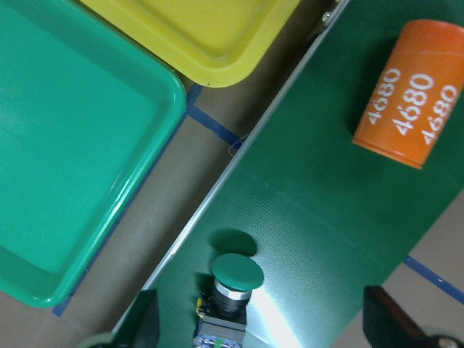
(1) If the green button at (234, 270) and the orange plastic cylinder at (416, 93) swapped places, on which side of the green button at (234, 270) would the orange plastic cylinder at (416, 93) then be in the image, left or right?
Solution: left
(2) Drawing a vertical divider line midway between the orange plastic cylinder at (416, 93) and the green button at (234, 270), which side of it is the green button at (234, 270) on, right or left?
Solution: left
